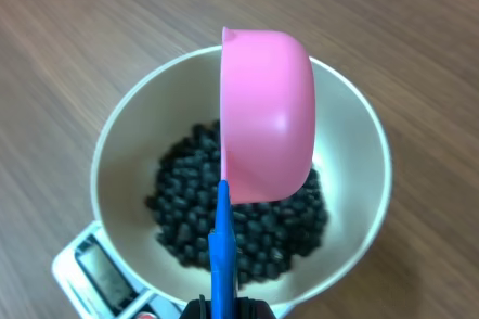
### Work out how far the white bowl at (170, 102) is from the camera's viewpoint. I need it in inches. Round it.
Approximately 10 in

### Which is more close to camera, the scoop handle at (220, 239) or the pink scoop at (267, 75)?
The scoop handle

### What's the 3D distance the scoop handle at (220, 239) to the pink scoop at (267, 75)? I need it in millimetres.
Approximately 65 mm

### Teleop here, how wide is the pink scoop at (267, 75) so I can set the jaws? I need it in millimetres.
Approximately 34 mm

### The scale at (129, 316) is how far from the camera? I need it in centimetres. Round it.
Approximately 26 cm

